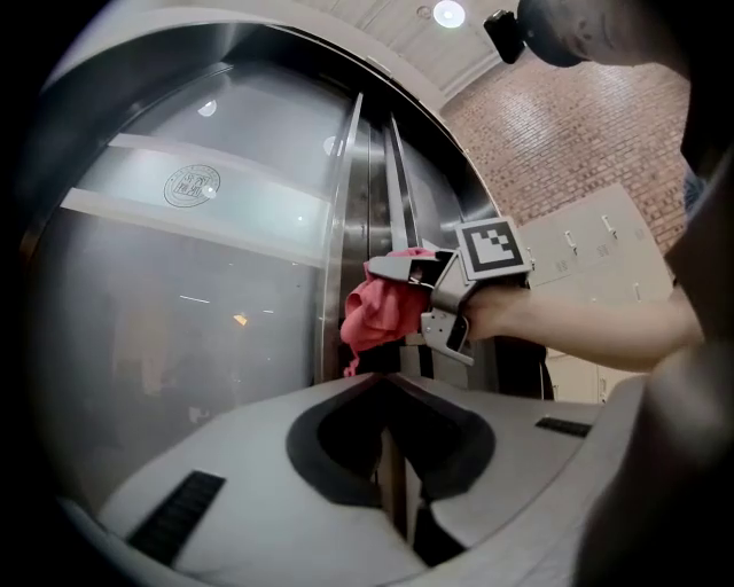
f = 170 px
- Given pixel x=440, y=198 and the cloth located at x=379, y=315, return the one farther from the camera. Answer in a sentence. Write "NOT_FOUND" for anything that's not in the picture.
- Between the cloth located at x=379, y=315 and pixel x=440, y=198, the one that lies farther from the camera is pixel x=440, y=198.
